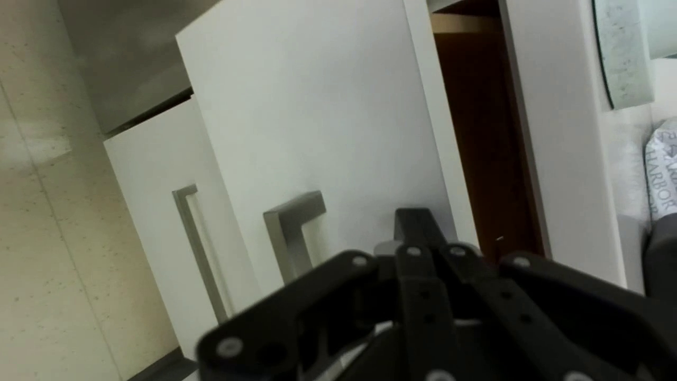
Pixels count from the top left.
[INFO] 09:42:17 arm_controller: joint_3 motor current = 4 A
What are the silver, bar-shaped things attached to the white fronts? They are metal handles for opening the drawers or cabinets.
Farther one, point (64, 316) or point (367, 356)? Point (64, 316).
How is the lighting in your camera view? It's uneven and rather dim, with darker areas in the upper left and inside the opening.
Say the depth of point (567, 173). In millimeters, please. About 249 mm.
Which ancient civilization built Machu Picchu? The Inca
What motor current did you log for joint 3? The logged motor current for joint 3 was 4 A.
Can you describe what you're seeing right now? I see my black gripper in front of white cabinet fronts with metal handles, one of them partly open, with a speckled beige floor on the left and a white surface on the right.
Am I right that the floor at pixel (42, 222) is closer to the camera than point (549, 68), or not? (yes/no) No.
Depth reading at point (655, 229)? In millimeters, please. About 384 mm.
